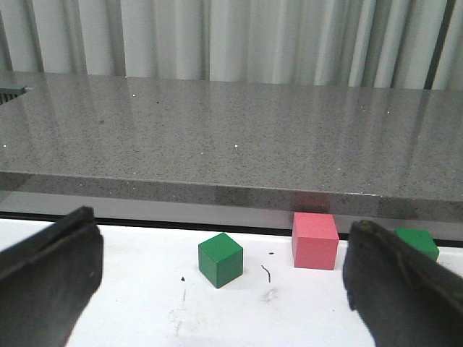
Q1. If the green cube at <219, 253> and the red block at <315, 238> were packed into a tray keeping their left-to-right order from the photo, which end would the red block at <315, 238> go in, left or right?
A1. right

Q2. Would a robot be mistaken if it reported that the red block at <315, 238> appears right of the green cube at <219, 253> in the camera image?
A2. no

